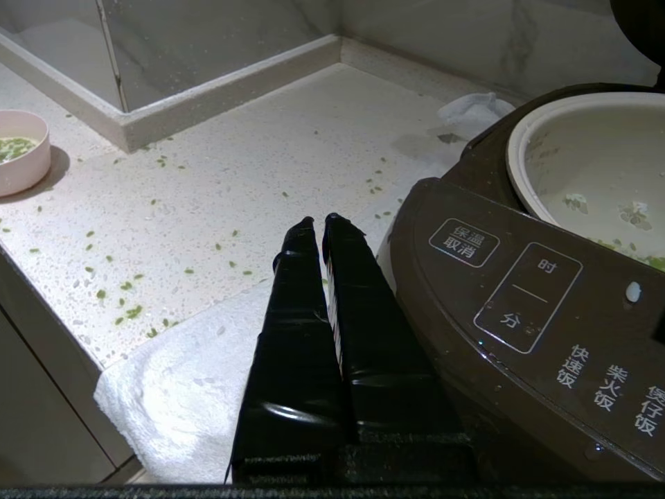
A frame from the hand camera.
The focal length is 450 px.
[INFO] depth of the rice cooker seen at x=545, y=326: 15 centimetres
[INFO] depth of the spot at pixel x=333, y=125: 62 centimetres
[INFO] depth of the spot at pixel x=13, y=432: 65 centimetres
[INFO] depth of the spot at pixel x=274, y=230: 45 centimetres
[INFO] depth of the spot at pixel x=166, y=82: 54 centimetres
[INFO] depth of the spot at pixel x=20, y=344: 58 centimetres
